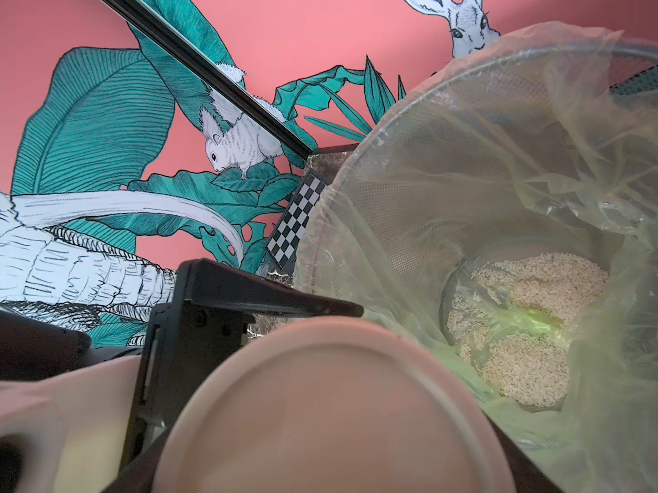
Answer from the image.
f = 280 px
pixel (248,441) camera distance = 6.4 centimetres.
pixel (511,106) depth value = 19.6 centimetres.
Euclidean distance pixel (170,273) to pixel (397,470) = 72.3 centimetres.
pixel (43,180) z distance from camera = 50.0 centimetres.
closer to viewer pixel (503,405) vs pixel (258,157) = Pixel (503,405).
pixel (170,273) distance from lens = 66.5 centimetres.
depth reading for pixel (397,470) = 6.2 centimetres.
